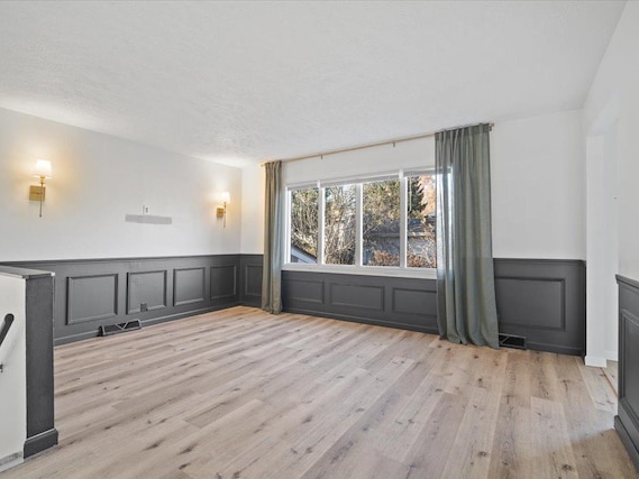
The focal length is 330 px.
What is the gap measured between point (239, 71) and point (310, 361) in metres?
2.75

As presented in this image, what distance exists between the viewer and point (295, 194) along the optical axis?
575cm

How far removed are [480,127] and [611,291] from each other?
217cm

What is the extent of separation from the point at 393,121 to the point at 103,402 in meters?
3.86

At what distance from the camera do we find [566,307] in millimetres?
3583

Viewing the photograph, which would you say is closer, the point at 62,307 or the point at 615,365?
the point at 615,365

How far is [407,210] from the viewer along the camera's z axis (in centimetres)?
467

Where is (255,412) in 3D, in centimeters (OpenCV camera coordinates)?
(-45, 121, 231)

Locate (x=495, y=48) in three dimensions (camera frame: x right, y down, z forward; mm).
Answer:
(1288, -1397, 2429)

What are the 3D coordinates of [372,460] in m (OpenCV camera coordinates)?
(0.29, 1.21, 1.81)

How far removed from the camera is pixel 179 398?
2503 mm

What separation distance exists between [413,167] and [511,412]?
310 cm

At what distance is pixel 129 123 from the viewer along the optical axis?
3.90m

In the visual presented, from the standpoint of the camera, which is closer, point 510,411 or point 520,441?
point 520,441

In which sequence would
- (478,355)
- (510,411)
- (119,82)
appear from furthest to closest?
(478,355)
(119,82)
(510,411)

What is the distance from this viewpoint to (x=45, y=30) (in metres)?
2.20

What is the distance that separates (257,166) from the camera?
19.8 ft

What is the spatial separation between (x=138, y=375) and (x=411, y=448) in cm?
238

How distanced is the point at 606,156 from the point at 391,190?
2.36 m

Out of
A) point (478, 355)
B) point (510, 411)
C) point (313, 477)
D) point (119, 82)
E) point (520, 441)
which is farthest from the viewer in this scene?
point (478, 355)

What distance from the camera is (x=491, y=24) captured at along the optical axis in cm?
215

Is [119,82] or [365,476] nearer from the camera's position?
[365,476]

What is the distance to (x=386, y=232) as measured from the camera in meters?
4.83
